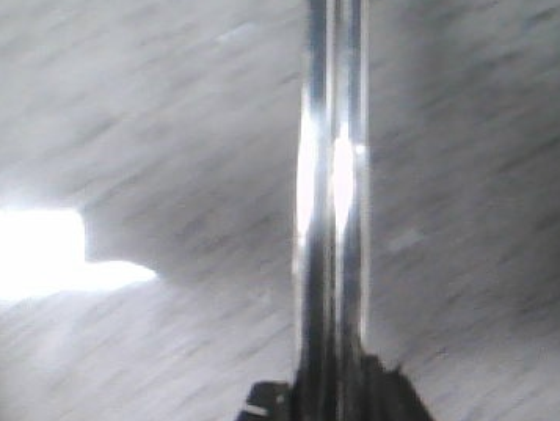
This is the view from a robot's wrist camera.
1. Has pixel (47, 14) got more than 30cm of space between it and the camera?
No.
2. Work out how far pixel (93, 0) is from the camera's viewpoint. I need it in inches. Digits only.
6.0
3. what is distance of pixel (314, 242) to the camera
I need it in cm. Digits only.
12.2
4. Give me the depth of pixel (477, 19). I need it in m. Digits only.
0.153
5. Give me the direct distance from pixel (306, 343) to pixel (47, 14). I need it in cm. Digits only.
8.4
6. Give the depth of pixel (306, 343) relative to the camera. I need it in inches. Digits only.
4.7
